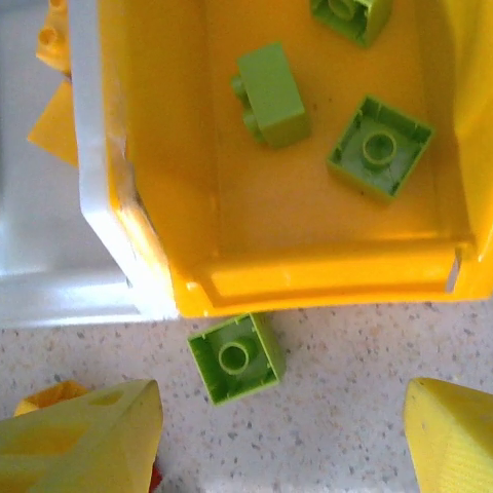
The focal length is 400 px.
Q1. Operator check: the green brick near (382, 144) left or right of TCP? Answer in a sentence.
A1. The side of the gripper that the green brick near (382, 144) is on is the right.

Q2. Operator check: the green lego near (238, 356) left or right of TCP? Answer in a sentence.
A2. The side of the gripper that the green lego near (238, 356) is on is the left.

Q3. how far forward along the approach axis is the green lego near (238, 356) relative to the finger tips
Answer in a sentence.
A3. Projected onto the approach axis, the distance from the fingertips to the green lego near (238, 356) comes to 68 millimetres.

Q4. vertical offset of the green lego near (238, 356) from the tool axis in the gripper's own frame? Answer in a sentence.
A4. The up/down move of the end effector in its own frame that lines it up with the green lego near (238, 356) is 46 millimetres down.

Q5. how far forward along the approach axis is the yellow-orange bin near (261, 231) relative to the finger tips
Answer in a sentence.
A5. The gripper's remaining advance to be level with the yellow-orange bin near (261, 231) is 105 millimetres.

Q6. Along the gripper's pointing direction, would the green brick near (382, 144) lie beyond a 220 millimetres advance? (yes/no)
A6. no

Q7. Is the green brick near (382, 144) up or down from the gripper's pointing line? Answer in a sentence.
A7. In the gripper's own frame, pointing straight at the green brick near (382, 144) requires the gripper to move up.

